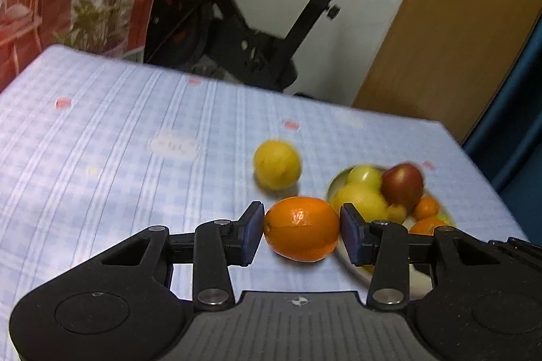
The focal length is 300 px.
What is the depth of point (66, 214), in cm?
21.5
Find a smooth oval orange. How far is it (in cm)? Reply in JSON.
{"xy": [302, 228], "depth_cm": 13.4}
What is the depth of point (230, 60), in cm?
115.5
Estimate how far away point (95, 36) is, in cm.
80.2
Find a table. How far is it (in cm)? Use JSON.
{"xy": [107, 148], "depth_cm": 29.8}
